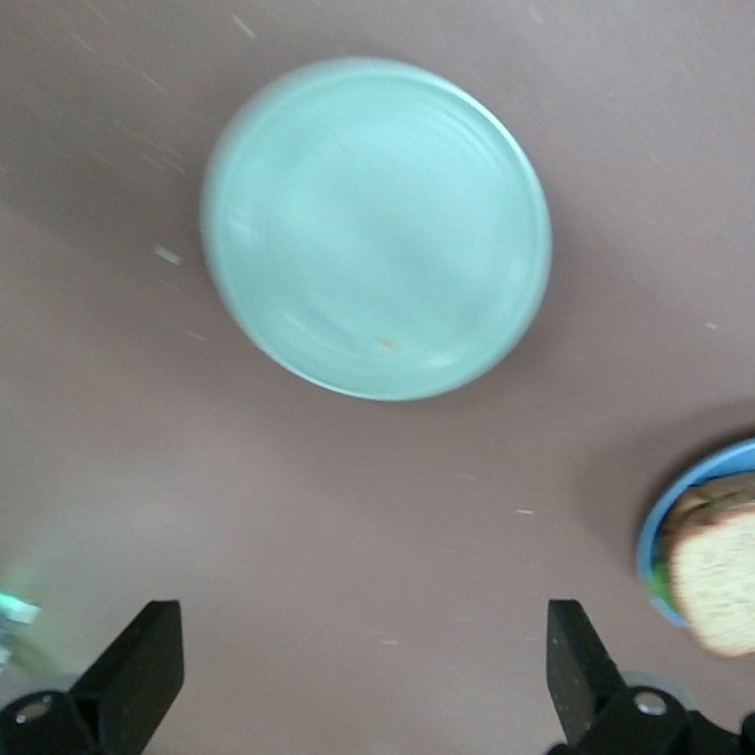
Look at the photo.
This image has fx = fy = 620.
Question: Using the camera on the wrist, should the hand be nudged up or down to point right at the blue plate at <377, 219>? Use a full sentence.
Answer: For pointing at the blue plate at <377, 219>, the required shift in the wrist image is up.

Question: The blue plate at <377, 219> is how far from the camera? (in inches) Use a full sentence.
Answer: The camera is separated from the blue plate at <377, 219> by 14.8 inches.

